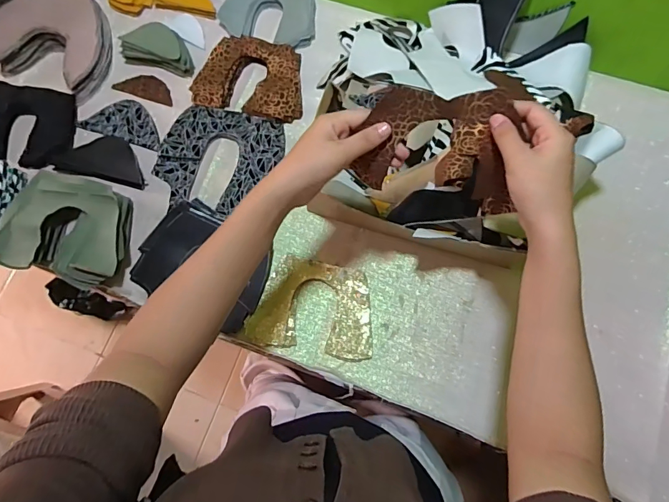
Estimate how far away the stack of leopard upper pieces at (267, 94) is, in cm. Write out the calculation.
Endpoints: (189, 87), (301, 86)
True size ≈ 18.3 cm
Apparent size = √((301 - 189)² + (87 - 86)²) = 112 px
Focal length ≈ 430 px
Depth = focal length · true size / apparent size = 430 · 18.3 / 112 = 70.3 cm
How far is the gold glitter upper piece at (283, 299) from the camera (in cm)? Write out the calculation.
Endpoints: (241, 331), (372, 331)
True size ≈ 18.6 cm
Apparent size = 372 - 241 = 131 px
Depth = focal length · true size / apparent size = 430 · 18.6 / 131 = 61.1 cm
